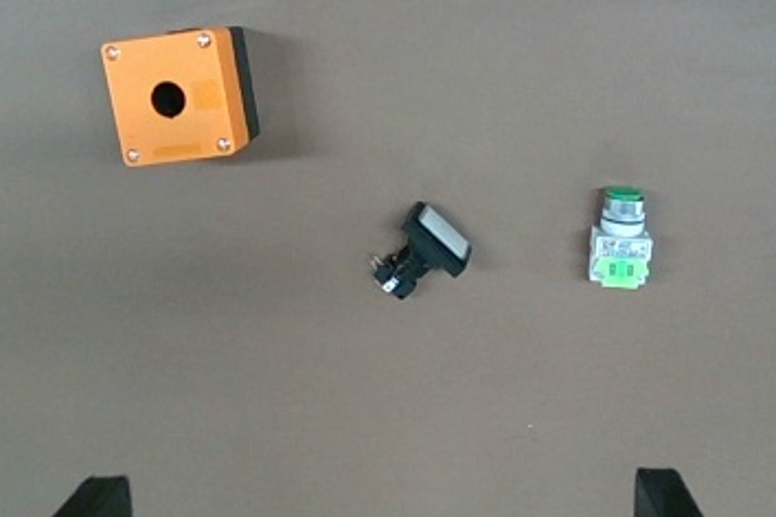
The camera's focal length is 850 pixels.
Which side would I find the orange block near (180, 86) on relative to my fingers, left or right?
left
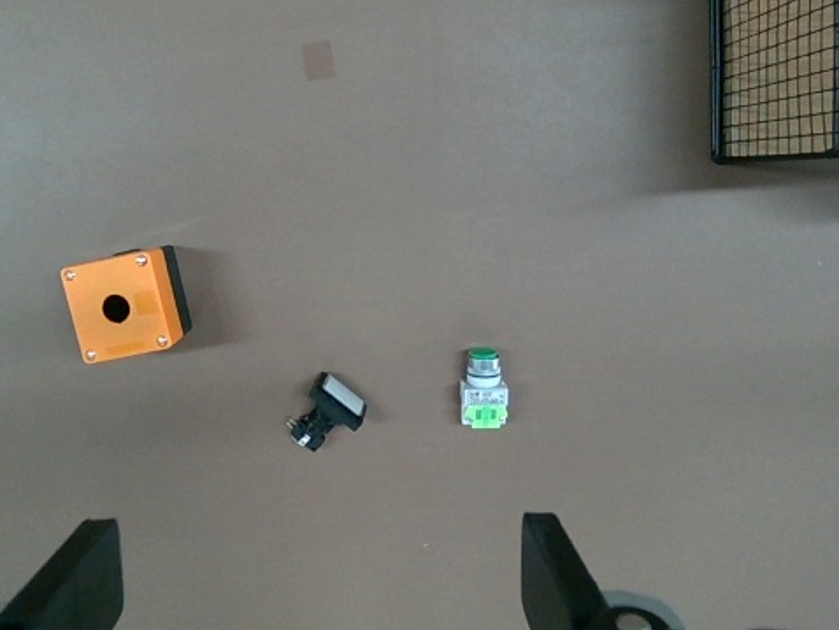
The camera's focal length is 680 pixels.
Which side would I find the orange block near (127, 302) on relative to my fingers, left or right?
left
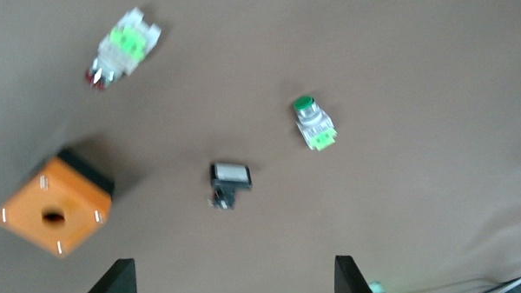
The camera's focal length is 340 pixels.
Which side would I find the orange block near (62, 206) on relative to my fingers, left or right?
left
